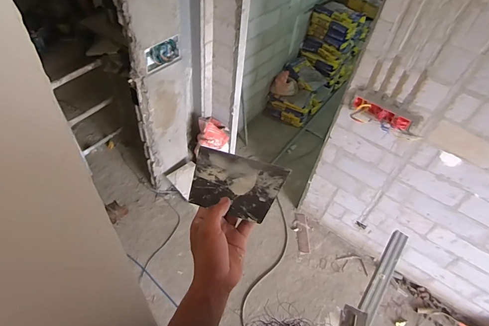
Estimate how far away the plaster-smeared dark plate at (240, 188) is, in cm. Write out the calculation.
Edges: (196, 157), (285, 182)
Physical size: about 14.4 cm
Size in the image = sqrt((285 - 196)^2 + (182 - 157)^2) = 92 px
Focal length: about 310 px
Depth = focal length * physical size / size in the image = 310 * 14.4 / 92 = 48.5 cm
